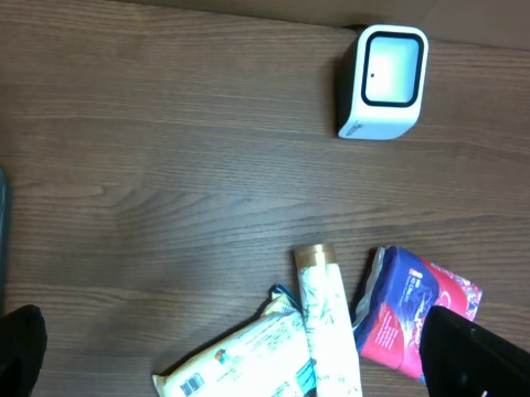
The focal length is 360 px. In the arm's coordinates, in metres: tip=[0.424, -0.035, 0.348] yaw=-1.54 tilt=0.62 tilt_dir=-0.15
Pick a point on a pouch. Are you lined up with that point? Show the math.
Pouch: pixel (242, 358)
Spot straight below the gripper: (188, 269)
Gap right in the picture: about 0.061 m
Gap up in the picture: about -0.095 m
Picture right, in the arm's axes = (cos(yaw), sin(yaw)) = (cos(-1.54), sin(-1.54)) = (0.031, -1.000)
Picture up, in the arm's axes = (-sin(yaw), cos(yaw)) = (1.000, 0.031)
Move = gap right * picture right + gap up * picture up = 0.061 * (0.031, -1.000) + (-0.095) * (1.000, 0.031) = (-0.093, -0.064) m
Target = tip + move = (0.424, -0.035) + (-0.093, -0.064) = (0.331, -0.099) m
Length of the move = sqrt((-0.093)^2 + (-0.064)^2) = 0.113 m
Lined up (within 0.02 m)? 0.113 >= 0.02, so no
